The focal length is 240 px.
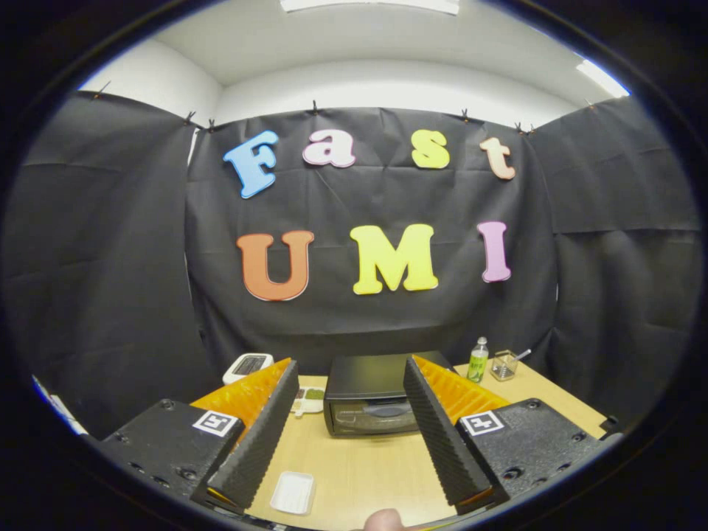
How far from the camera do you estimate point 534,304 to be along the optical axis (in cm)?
96.6

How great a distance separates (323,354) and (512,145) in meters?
1.67

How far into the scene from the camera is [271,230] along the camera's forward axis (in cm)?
91.3

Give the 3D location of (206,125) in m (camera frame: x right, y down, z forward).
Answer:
(-0.830, -0.911, 0.901)

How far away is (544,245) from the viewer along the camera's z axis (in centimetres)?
99.4

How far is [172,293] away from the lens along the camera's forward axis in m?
0.75

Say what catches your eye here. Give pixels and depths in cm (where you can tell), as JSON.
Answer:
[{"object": "black toaster oven", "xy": [372, 400], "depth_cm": 42.6}, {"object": "wooden table", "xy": [355, 464]}, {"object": "dark screen", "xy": [247, 366], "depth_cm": 61.6}, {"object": "small white tray", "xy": [293, 493]}, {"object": "small clear bottle", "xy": [478, 359]}]

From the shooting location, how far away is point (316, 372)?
0.87 meters

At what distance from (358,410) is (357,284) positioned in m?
0.56

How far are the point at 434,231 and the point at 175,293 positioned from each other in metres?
1.12

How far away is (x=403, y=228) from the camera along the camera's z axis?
946mm

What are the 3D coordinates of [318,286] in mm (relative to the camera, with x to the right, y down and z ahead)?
(-135, 93, 906)

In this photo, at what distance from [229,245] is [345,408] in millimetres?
824

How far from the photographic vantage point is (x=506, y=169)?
1.01 metres

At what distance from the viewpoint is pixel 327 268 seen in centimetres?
91.4
